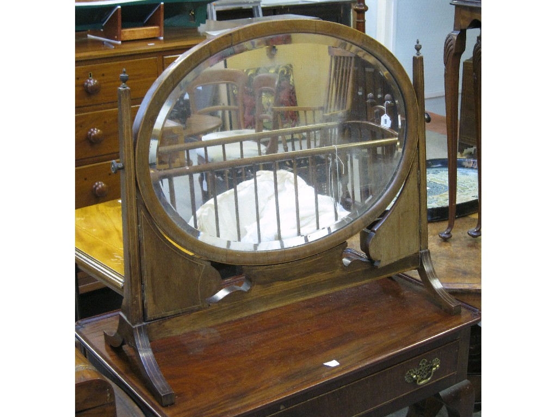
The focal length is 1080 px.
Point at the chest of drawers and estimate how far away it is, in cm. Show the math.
Location: (105, 101)
Opposite edges: (75, 206), (165, 29)
Apparent size = sqrt((165 - 75)^2 + (206 - 29)^2) = 199 px
True size ≈ 62.6 cm
Depth = focal length * true size / apparent size = 1080 * 62.6 / 199 = 339.7 cm
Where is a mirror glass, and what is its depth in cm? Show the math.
Location: (278, 142)
Opposite edges: (153, 187), (400, 95)
Apparent size = sqrt((400 - 153)^2 + (187 - 95)^2) = 264 px
True size ≈ 49.1 cm
Depth = focal length * true size / apparent size = 1080 * 49.1 / 264 = 200.9 cm
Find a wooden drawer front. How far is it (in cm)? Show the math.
Location: (112, 80)
Opposite edges: (75, 90), (158, 69)
Apparent size = sqrt((158 - 75)^2 + (90 - 69)^2) = 86 px
True size ≈ 26.4 cm
Depth = focal length * true size / apparent size = 1080 * 26.4 / 86 = 331.5 cm
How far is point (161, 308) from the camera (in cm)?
194.5
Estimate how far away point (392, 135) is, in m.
2.12
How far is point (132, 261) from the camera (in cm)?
190.4
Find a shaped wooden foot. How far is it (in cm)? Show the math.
Location: (142, 358)
Opposite edges: (120, 315), (171, 404)
Apparent size = sqrt((171 - 120)^2 + (404 - 315)^2) = 103 px
True size ≈ 18.4 cm
Depth = focal length * true size / apparent size = 1080 * 18.4 / 103 = 192.9 cm
